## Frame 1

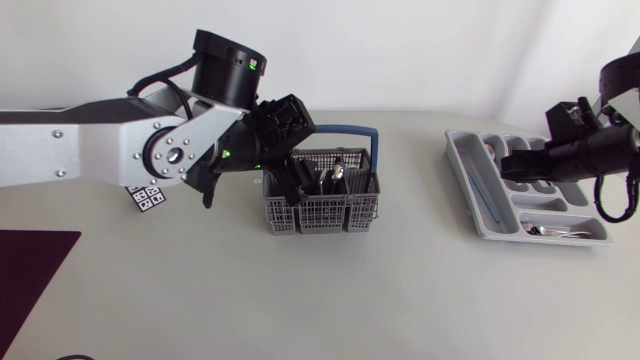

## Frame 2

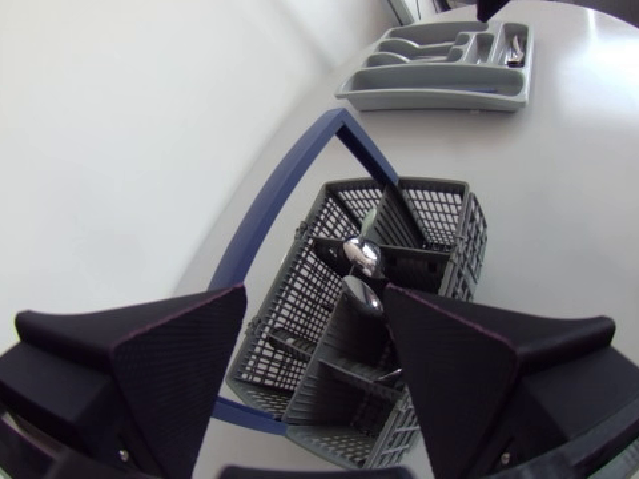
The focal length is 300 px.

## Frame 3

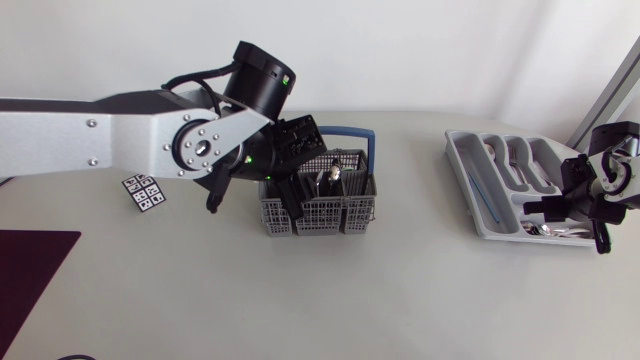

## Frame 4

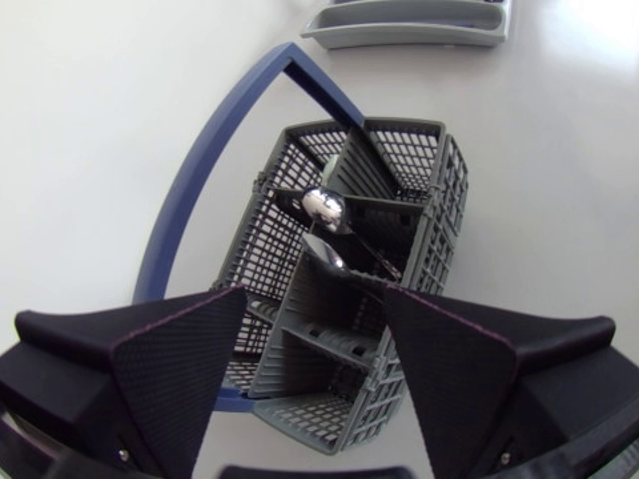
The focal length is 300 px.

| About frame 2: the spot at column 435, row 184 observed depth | 22.2 centimeters |
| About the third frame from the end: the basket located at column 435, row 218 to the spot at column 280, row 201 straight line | 15.4 centimeters |
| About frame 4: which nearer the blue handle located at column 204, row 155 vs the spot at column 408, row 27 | the blue handle located at column 204, row 155 |
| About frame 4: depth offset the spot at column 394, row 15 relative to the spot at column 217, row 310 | 31.4 centimeters |
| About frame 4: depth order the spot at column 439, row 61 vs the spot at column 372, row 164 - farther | the spot at column 439, row 61 |
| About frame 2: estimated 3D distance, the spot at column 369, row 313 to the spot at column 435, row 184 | 11.1 centimeters |
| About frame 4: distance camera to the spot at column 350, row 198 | 20.5 centimeters |
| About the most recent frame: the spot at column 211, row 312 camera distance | 7.7 centimeters |
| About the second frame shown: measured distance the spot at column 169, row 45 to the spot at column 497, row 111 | 64.5 centimeters |
